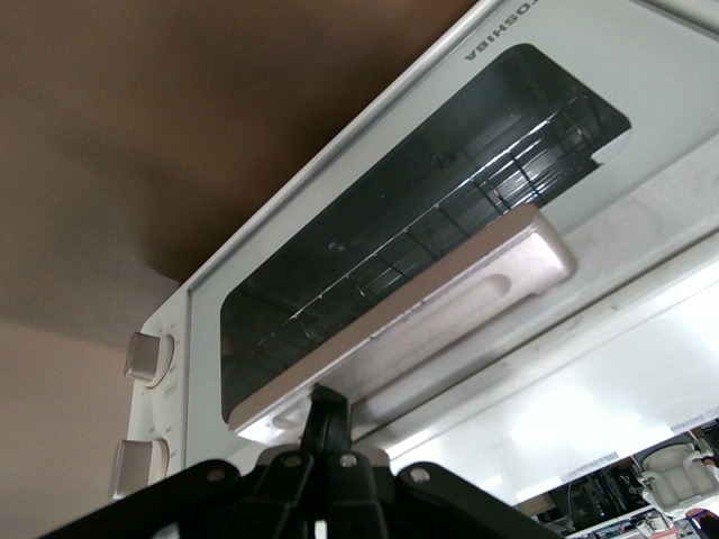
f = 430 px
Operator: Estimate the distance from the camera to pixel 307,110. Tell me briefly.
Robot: Roughly 27.6 centimeters from the viewpoint.
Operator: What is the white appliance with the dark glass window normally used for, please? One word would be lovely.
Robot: Cooking
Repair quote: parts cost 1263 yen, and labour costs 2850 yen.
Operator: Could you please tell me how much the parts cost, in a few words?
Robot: 1263 yen
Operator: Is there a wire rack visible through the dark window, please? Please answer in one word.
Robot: Yes
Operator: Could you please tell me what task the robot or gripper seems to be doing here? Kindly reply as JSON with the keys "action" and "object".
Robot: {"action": "reaching for or gripping the handle", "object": "toaster oven door"}
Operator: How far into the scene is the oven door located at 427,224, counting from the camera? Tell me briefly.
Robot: Estimated at 20.6 centimeters.
